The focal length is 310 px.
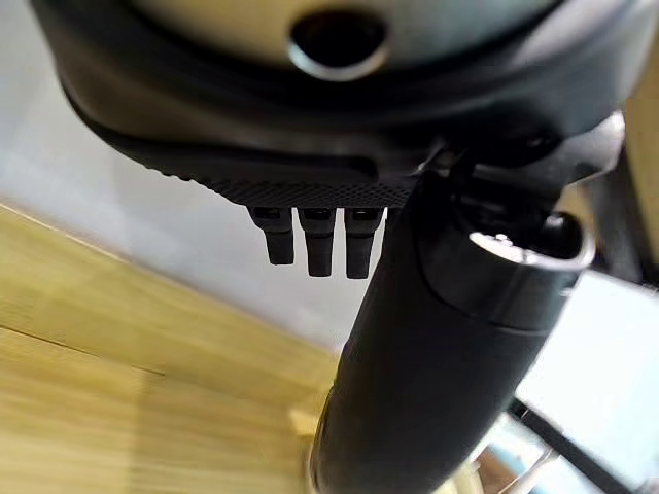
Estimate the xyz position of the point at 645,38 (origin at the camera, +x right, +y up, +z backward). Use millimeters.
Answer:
(38, 28, -38)

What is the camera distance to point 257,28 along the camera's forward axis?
0.125 feet

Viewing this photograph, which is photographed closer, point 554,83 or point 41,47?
point 554,83

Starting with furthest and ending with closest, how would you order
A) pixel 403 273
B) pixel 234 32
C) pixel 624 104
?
pixel 624 104
pixel 403 273
pixel 234 32

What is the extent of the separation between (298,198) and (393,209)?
0.02 m

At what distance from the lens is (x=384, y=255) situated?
2.50 inches

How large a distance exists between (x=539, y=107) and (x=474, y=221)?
1.8cm

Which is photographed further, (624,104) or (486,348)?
(624,104)

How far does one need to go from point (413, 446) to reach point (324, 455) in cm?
3.1

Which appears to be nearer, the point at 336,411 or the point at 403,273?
the point at 403,273

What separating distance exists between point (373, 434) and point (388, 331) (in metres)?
0.03

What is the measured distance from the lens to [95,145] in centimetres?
22.4

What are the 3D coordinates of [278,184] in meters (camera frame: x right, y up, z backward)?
(-0.015, 0.017, -0.071)

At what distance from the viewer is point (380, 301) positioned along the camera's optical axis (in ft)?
0.21

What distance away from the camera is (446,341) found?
5.8cm

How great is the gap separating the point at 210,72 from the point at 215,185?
36mm

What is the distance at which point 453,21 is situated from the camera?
3.6cm

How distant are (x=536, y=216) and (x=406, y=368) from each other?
37 mm

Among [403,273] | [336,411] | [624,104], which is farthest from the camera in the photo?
[624,104]

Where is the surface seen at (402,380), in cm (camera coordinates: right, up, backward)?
(1.2, -2.5, -6.6)

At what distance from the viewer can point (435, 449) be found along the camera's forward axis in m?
0.07

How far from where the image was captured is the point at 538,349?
0.188 feet

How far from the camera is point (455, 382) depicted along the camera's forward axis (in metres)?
0.06
